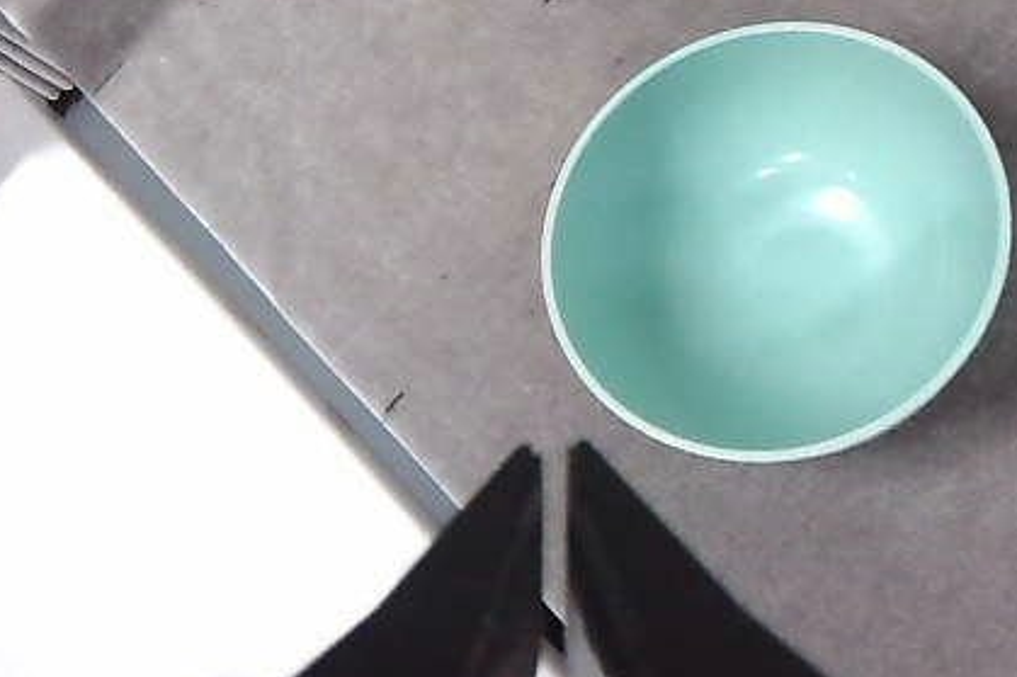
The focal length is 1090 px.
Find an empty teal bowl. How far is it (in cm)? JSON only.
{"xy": [777, 241], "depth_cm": 33.6}
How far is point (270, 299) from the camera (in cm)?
40.3
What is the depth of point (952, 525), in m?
0.287
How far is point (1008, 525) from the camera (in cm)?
28.2
